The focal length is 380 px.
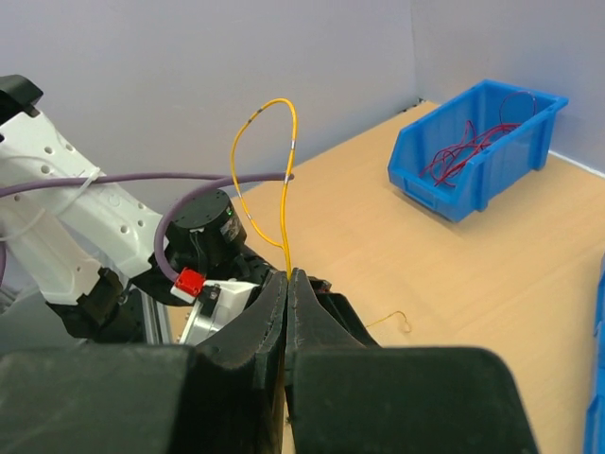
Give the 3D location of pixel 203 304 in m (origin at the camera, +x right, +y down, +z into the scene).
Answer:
(-0.075, 0.056, 0.280)

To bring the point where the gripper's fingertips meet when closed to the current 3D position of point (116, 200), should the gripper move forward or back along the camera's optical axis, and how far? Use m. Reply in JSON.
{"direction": "forward", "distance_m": 0.218}

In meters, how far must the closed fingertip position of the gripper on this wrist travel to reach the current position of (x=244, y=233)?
0.230

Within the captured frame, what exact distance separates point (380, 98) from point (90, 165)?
70.9cm

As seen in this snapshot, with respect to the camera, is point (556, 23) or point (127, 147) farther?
point (127, 147)

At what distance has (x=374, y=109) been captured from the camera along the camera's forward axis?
90.5 centimetres

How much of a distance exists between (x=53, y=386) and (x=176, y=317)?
62.1cm

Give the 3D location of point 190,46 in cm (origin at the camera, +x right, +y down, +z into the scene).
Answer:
(-20.6, -33.1, 67.3)

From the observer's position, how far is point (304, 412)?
0.100 feet

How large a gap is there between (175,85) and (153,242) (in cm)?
43.8

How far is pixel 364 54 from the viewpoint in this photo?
815 mm

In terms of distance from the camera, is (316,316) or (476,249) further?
(476,249)

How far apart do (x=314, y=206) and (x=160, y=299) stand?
37.4cm

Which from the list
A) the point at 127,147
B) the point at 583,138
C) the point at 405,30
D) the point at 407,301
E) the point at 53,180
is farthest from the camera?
the point at 405,30

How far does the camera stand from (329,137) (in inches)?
35.28

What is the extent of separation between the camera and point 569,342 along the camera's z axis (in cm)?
41.9

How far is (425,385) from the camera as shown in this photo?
0.104 ft

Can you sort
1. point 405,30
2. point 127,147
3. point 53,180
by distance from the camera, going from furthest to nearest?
point 405,30, point 127,147, point 53,180

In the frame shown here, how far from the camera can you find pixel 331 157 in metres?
0.821

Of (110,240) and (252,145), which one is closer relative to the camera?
(110,240)

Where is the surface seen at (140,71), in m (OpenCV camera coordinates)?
(-0.293, -0.283, 0.662)

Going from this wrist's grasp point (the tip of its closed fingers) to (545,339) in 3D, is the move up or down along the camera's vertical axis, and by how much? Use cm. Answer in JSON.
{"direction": "down", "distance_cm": 10.8}

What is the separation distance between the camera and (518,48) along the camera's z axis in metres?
0.613

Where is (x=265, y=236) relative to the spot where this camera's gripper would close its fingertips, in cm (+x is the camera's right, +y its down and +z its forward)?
(-6.5, -0.6, 52.0)

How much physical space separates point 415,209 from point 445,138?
148 mm

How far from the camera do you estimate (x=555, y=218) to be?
0.543 m

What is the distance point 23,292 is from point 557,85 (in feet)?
3.424
